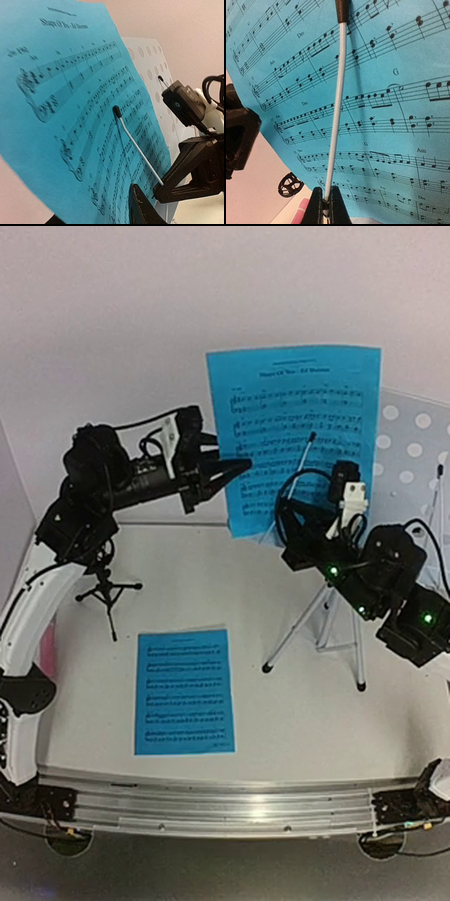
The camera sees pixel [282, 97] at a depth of 5 inches.
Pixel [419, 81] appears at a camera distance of 3 inches.
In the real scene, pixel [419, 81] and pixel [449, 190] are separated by 3 inches, point to point.
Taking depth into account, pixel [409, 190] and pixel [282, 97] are 5 inches apart.
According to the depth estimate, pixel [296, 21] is 3 inches from the camera.
